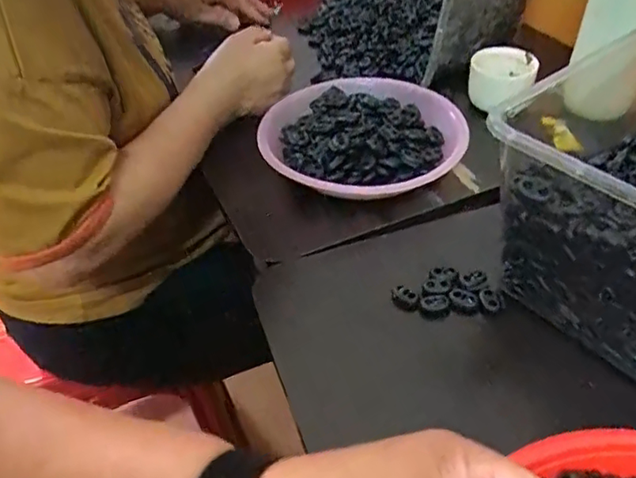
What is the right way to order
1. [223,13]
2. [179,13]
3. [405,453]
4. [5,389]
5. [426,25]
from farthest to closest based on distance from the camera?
[223,13] > [179,13] > [426,25] > [5,389] > [405,453]

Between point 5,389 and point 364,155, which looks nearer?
point 5,389

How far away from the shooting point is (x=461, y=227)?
468 millimetres

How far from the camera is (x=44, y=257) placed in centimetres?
45.5

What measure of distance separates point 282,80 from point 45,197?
0.980 ft

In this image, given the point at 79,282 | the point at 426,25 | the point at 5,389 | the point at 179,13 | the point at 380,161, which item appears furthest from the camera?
the point at 179,13

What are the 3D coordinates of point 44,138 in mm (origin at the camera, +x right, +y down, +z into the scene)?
(-202, -75, 426)

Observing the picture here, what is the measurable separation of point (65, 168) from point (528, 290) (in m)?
0.37

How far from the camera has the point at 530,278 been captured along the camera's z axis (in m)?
0.41

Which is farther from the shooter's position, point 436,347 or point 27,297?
point 27,297

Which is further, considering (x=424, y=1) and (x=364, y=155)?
(x=424, y=1)

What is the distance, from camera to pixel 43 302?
601 millimetres

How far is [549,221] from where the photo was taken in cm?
36.7

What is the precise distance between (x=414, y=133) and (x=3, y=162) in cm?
35.3

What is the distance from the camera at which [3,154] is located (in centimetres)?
41.9

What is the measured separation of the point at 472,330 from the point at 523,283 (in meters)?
0.05

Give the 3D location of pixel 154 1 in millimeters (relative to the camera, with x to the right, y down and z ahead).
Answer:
(-203, -295, 716)

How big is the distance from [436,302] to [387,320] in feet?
0.13

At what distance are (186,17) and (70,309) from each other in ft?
1.51

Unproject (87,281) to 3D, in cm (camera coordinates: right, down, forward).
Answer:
(-23.5, 4.3, 58.7)

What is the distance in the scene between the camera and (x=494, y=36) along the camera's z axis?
67.1 centimetres

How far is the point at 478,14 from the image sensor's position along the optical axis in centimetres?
68.1

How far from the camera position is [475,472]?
0.21m
